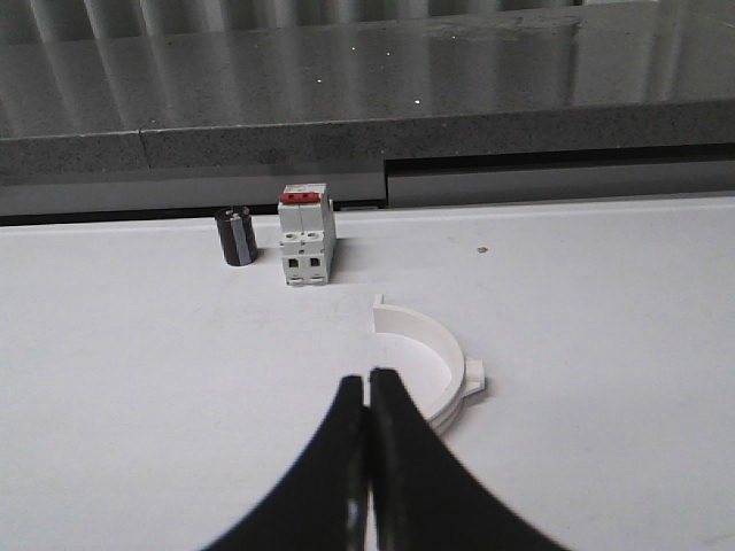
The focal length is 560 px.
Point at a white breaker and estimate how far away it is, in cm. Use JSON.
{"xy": [307, 238], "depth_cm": 45.0}
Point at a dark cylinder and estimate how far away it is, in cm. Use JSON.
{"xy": [238, 238], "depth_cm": 49.1}
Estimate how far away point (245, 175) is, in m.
0.571
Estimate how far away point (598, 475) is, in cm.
29.2
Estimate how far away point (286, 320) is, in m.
0.429
